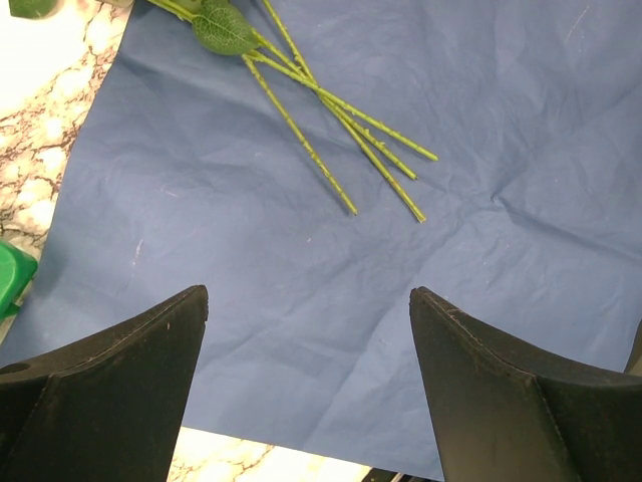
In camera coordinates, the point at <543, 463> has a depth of 64mm.
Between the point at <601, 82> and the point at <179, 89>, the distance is 432mm.
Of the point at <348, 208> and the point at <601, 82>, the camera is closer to the point at <348, 208>.
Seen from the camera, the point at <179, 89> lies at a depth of 330mm.
